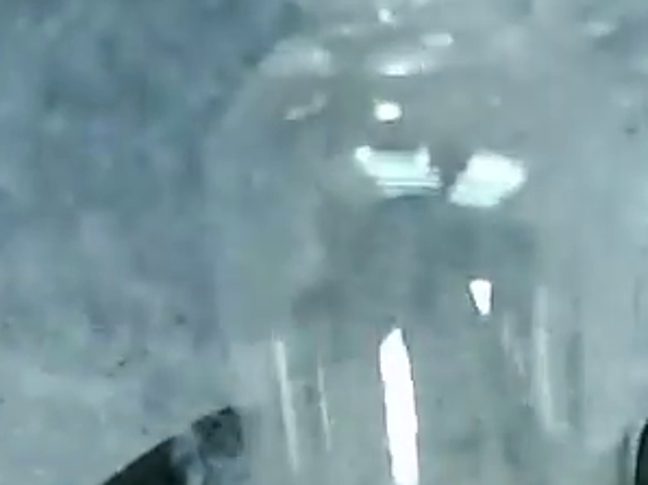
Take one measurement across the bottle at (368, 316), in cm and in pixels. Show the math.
Physical span ≈ 5.0 cm
Endpoints: (224, 324), (628, 302)
Apparent span = √((628 - 224)² + (324 - 302)²) = 405 px
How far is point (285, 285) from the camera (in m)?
0.115
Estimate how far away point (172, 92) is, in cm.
11.4
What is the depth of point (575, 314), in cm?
11.6
